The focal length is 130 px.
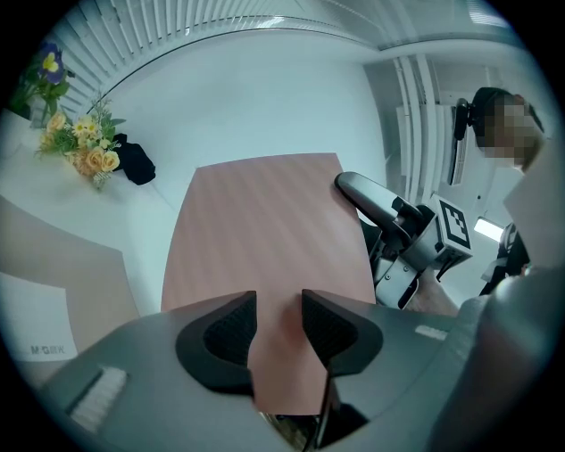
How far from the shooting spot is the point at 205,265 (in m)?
0.124

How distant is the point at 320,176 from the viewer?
0.162 metres

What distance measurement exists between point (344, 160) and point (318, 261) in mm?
1077

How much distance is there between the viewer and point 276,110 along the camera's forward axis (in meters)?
0.554

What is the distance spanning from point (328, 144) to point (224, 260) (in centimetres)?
96.6

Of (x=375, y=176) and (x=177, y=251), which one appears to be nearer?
(x=177, y=251)

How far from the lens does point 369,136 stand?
1.011 metres

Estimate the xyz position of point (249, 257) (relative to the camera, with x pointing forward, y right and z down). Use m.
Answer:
(0.129, -0.033, 0.031)

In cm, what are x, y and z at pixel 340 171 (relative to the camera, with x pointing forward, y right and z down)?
(16.3, 7.7, -7.2)

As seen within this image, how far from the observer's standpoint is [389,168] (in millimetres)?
1432

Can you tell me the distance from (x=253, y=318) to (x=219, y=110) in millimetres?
710

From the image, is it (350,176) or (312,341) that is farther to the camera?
(350,176)

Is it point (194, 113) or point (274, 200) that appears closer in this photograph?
point (274, 200)

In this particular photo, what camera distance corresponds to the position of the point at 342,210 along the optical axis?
0.455ft

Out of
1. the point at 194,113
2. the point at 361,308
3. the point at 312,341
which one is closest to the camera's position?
the point at 361,308

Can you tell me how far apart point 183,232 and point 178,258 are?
0.031 m

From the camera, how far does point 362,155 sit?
40.67 inches

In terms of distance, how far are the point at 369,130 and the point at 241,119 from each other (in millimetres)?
1192

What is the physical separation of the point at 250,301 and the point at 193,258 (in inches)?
3.27

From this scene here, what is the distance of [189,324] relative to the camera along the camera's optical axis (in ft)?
0.154

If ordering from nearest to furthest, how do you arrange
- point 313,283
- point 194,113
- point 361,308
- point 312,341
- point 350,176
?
point 361,308 → point 312,341 → point 313,283 → point 350,176 → point 194,113

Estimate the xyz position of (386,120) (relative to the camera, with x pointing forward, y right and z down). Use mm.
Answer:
(1099, 1245, -1256)

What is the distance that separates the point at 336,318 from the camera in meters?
0.063
